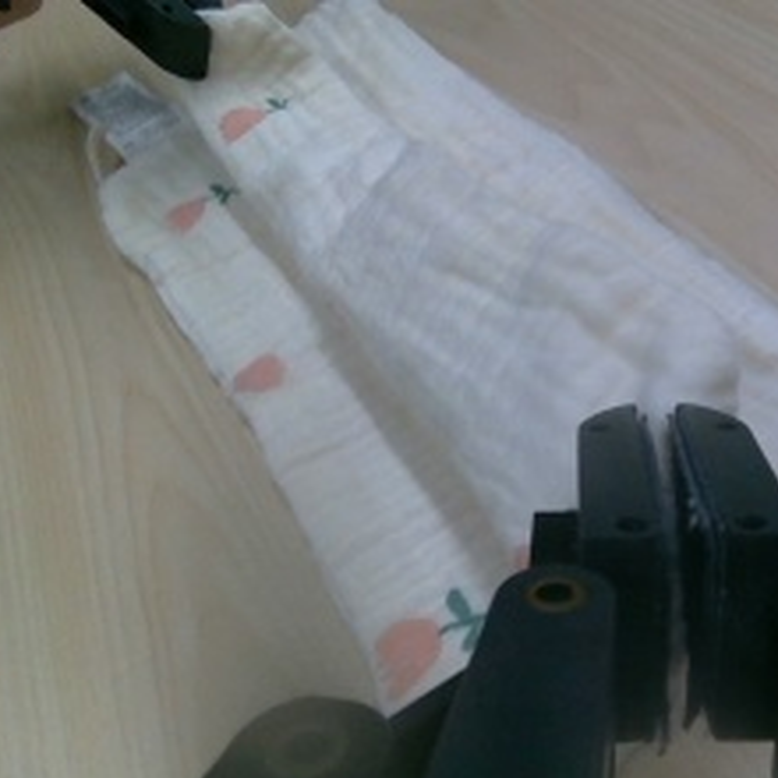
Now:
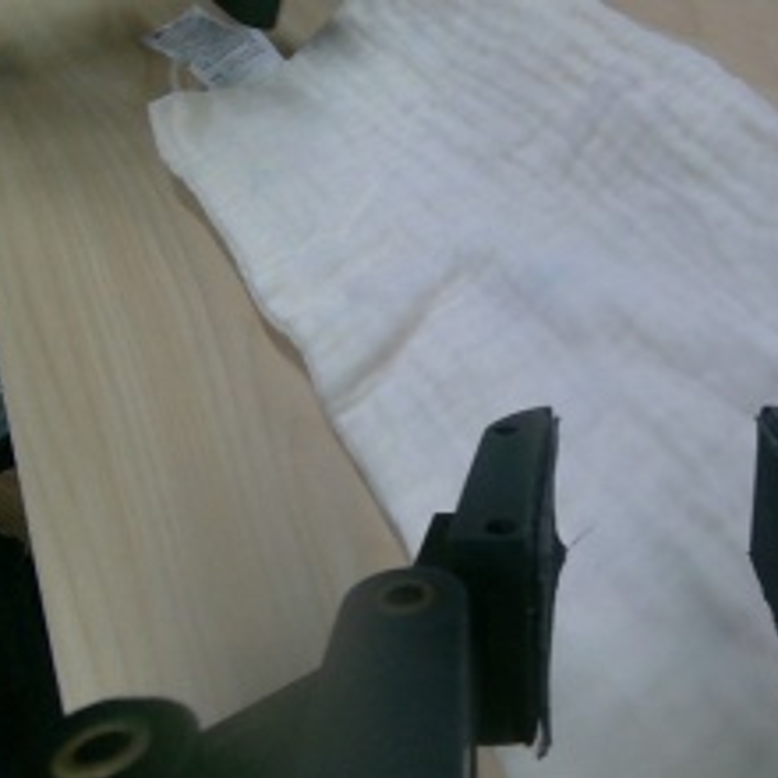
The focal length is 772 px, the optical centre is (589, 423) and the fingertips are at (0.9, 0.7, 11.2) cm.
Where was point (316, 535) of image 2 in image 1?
[163, 608]
